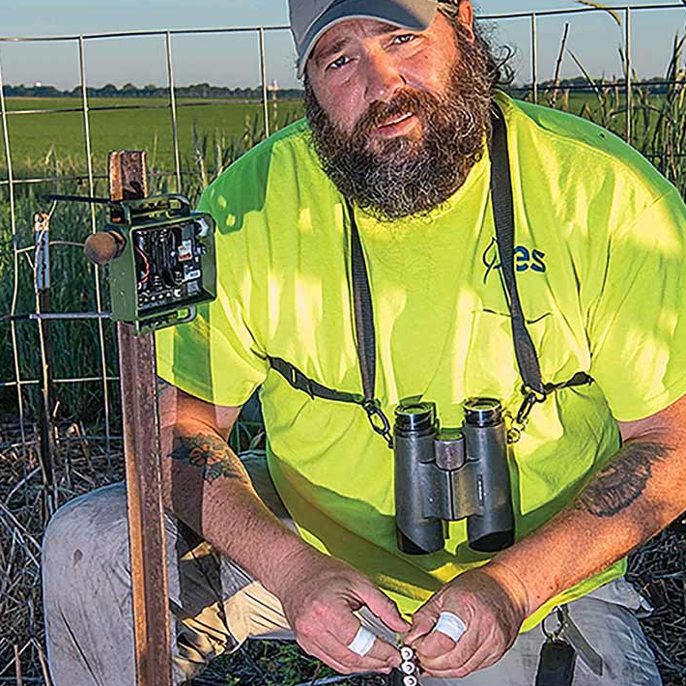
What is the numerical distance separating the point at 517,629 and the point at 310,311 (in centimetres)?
74

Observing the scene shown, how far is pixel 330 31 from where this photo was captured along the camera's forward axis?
2447mm

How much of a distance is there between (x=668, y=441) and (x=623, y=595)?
0.33 meters

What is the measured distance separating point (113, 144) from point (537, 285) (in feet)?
89.1

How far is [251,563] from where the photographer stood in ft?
7.17

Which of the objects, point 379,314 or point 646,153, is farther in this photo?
point 646,153

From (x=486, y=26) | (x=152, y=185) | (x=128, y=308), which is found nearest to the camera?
(x=128, y=308)

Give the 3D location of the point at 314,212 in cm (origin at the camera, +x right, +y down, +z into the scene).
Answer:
(-6, -25, 246)

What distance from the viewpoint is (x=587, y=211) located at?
2.28m

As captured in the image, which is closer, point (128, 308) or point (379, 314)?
point (128, 308)

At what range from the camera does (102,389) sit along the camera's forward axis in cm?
529

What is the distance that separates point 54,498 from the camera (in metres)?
3.32

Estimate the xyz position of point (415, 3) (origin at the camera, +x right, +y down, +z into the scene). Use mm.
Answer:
(136, -632, 2368)

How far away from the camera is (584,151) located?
2327 millimetres

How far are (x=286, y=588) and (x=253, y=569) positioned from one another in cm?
12

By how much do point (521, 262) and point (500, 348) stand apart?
0.16 metres

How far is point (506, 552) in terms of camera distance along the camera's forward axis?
2.08 metres

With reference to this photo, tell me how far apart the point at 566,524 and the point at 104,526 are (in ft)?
2.86

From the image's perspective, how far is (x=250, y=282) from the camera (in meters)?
2.42

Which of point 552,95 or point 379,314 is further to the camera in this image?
point 552,95

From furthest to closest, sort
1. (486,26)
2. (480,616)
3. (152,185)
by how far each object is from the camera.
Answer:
(152,185)
(486,26)
(480,616)

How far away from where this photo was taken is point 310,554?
210 centimetres

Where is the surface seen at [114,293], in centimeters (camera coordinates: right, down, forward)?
(-25, -6, 141)
